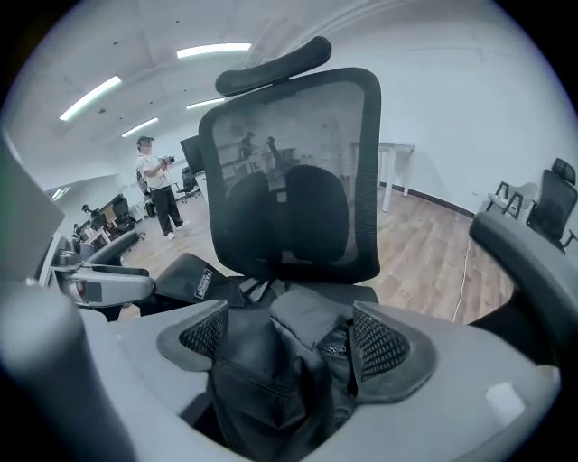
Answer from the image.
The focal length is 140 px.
Depth to the backrest at (289, 171), please.
A) 293 mm B) 173 mm
A
Camera-to-point at (381, 239) range?
A) 1057 mm B) 1854 mm
A
Can you tell how far the point at (256, 260) is from the camera?
A) 392 mm B) 551 mm
A
